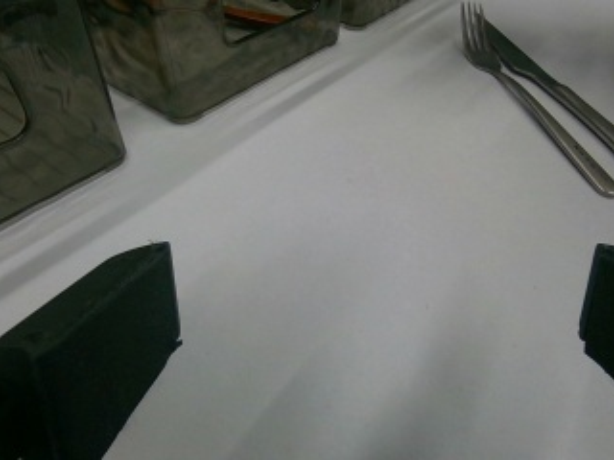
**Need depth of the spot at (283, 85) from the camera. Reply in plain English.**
As far as I can tell, the spot at (283, 85) is 259 millimeters from the camera.

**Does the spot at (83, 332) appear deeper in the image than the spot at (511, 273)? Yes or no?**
no

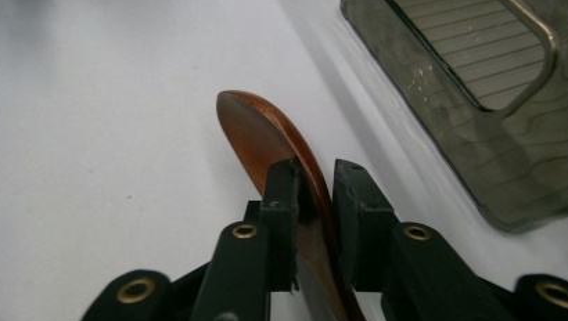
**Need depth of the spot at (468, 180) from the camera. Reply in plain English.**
As far as I can tell, the spot at (468, 180) is 119 millimeters from the camera.

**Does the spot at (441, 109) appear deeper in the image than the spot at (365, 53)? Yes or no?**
no

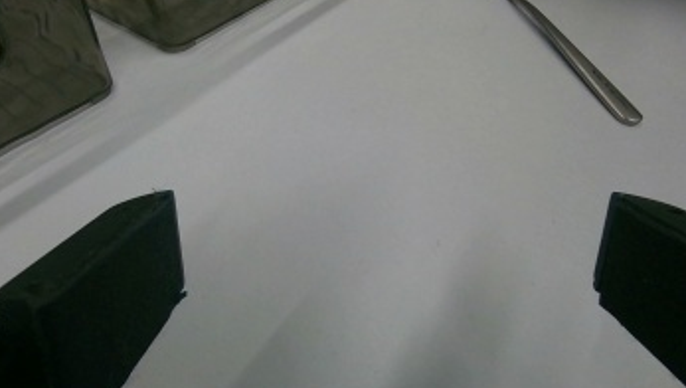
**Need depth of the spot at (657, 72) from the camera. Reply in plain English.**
As far as I can tell, the spot at (657, 72) is 240 millimeters from the camera.

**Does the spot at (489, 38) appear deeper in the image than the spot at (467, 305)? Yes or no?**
yes

